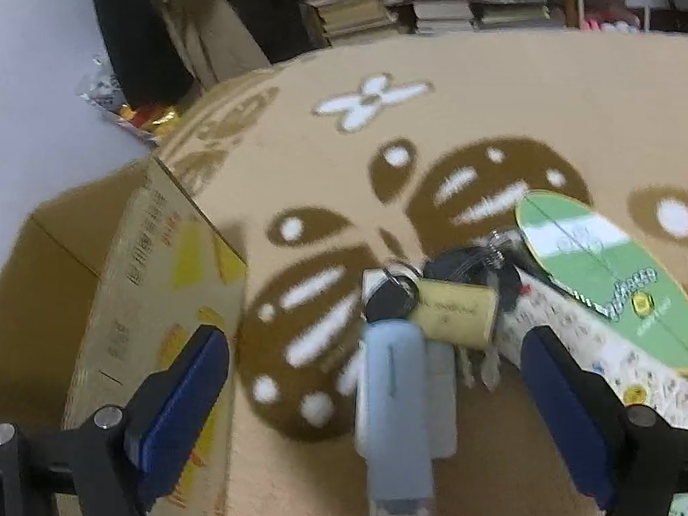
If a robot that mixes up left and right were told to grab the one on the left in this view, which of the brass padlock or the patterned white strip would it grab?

the patterned white strip

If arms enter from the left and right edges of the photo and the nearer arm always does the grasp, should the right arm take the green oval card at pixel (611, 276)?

yes

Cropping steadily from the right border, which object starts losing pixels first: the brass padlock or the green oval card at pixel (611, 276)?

the green oval card

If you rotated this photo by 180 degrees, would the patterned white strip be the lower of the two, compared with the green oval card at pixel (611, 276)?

no

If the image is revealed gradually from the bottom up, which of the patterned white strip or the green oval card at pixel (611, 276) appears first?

the patterned white strip

